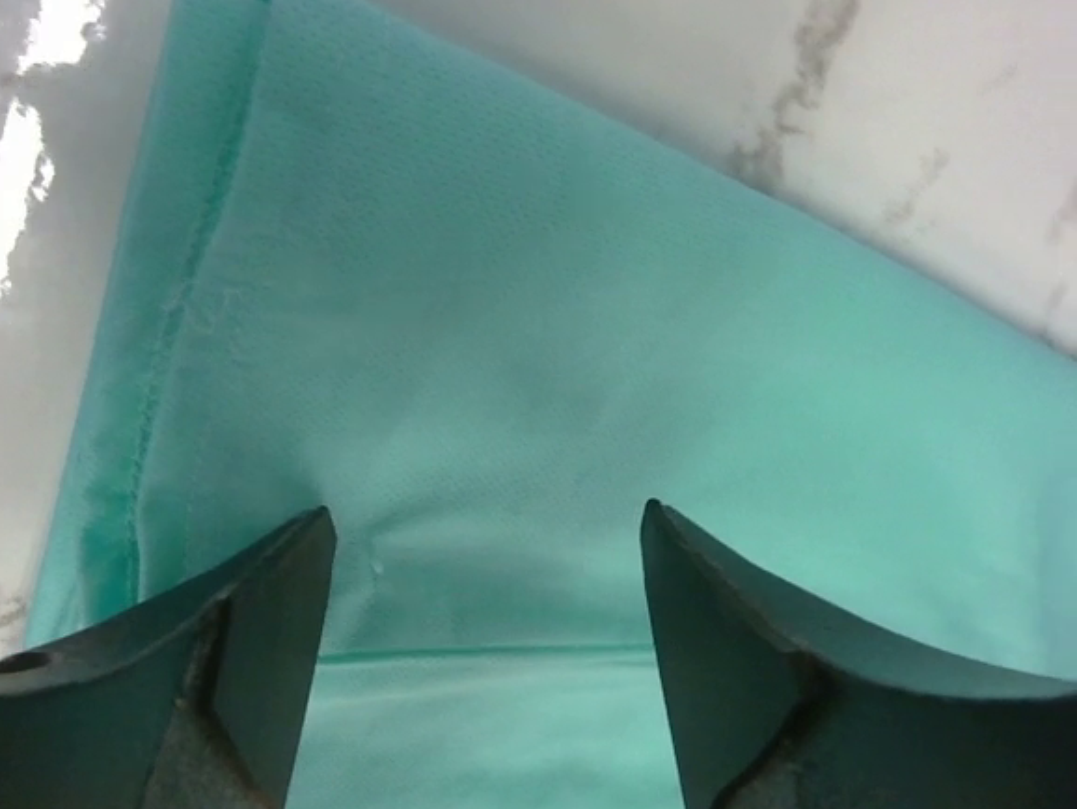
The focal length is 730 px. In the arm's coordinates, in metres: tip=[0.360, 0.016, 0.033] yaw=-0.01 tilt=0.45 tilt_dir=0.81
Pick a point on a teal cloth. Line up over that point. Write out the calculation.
Teal cloth: at (425, 299)
Where the gripper would land: (462, 483)
Error right in the image ≈ -0.005 m
Error up in the image ≈ 0.043 m
Image right, in the arm's axes = (cos(yaw), sin(yaw)) = (cos(-0.01), sin(-0.01)) = (1.000, -0.010)
Image up, in the arm's axes = (-sin(yaw), cos(yaw)) = (0.010, 1.000)
Move = error right * image right + error up * image up = -0.005 * (1.000, -0.010) + 0.043 * (0.010, 1.000) = (-0.005, 0.043) m
Target = tip + move = (0.360, 0.016) + (-0.005, 0.043) = (0.355, 0.059) m
Distance to move = sqrt((-0.005)^2 + 0.043^2) = 0.043 m
Lined up to begin with (within 0.02 m)? 0.043 >= 0.02, so no
